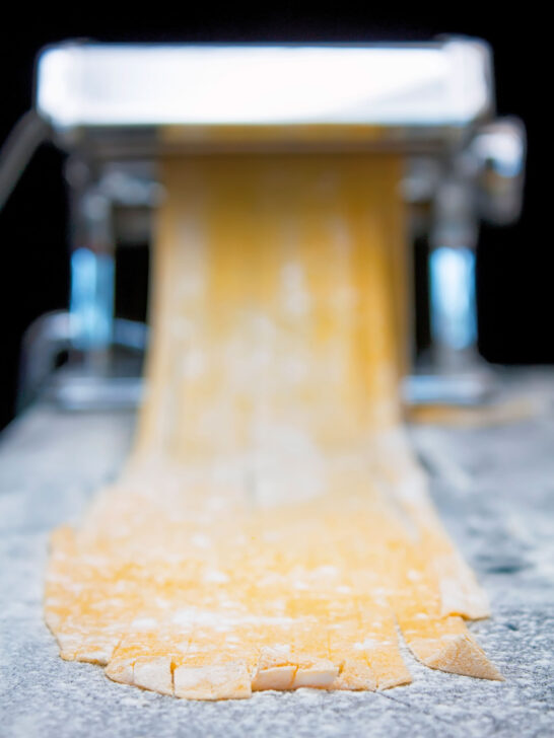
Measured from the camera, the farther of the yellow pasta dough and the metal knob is the metal knob.
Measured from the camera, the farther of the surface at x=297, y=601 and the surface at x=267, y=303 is the surface at x=267, y=303.
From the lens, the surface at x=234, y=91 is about 49.1 centimetres away.
